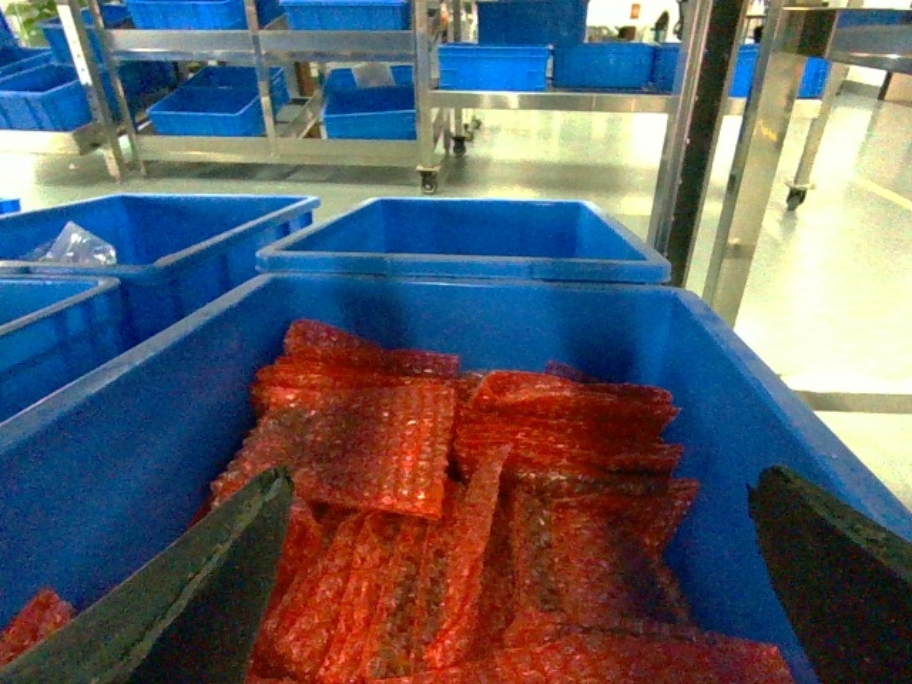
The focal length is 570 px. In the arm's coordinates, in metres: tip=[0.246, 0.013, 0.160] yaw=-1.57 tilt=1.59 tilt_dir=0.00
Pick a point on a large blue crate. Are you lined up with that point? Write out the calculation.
Large blue crate: pixel (111, 463)
Where the gripper would land if lowered straight down: below the picture
Gap right in the picture ≈ -0.187 m
Gap up in the picture ≈ 0.138 m
Picture right, in the arm's axes = (cos(yaw), sin(yaw)) = (cos(-1.57), sin(-1.57)) = (0.001, -1.000)
Picture up, in the arm's axes = (-sin(yaw), cos(yaw)) = (1.000, 0.001)
Move = gap right × picture right + gap up × picture up = -0.187 × (0.001, -1.000) + 0.138 × (1.000, 0.001) = (0.138, 0.187) m
Target = tip + move = (0.246, 0.013) + (0.138, 0.187) = (0.384, 0.200) m
Distance to move = √(0.138² + 0.187²) = 0.232 m
Lined up (within 0.02 m)? 0.232 ≥ 0.02, so no
